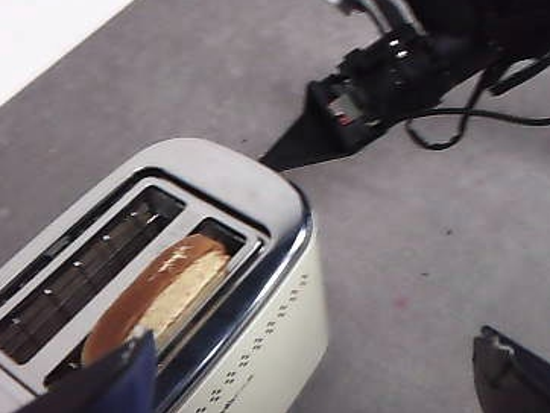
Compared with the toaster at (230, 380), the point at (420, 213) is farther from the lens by 10 inches.
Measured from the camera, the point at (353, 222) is 26 inches away.
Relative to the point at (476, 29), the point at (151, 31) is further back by 15 inches.
